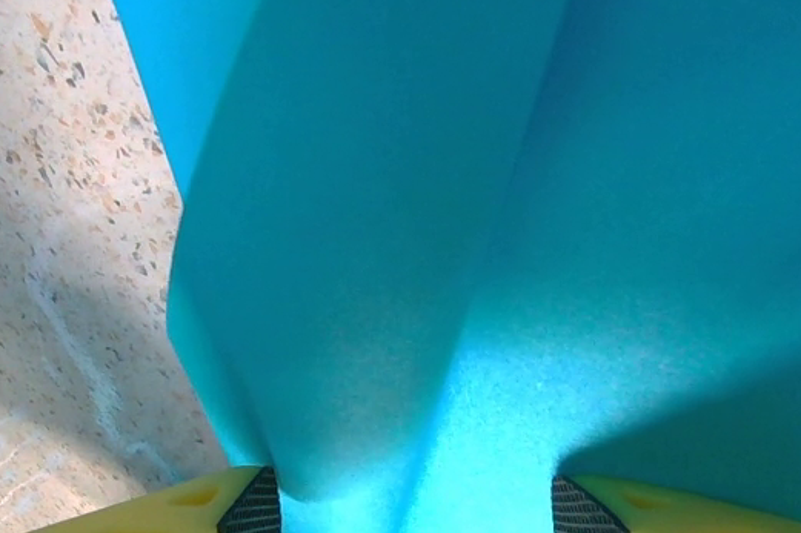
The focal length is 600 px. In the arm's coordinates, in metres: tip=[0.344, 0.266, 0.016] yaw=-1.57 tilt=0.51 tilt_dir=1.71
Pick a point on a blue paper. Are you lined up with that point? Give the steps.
Blue paper: at (655, 326)
Spot straight below the gripper: (444, 462)
Gap right in the picture ~ 0.027 m
Gap up in the picture ~ 0.035 m
Picture right, in the arm's axes = (cos(yaw), sin(yaw)) = (cos(-1.57), sin(-1.57)) = (0.001, -1.000)
Picture up, in the arm's axes = (-sin(yaw), cos(yaw)) = (1.000, 0.001)
Move = gap right * picture right + gap up * picture up = 0.027 * (0.001, -1.000) + 0.035 * (1.000, 0.001) = (0.035, -0.027) m
Goal = tip + move = (0.344, 0.266) + (0.035, -0.027) = (0.379, 0.239) m
Length of the move = sqrt(0.035**2 + (-0.027)**2) = 0.044 m
Lined up (within 0.02 m)? 0.044 >= 0.02, so no
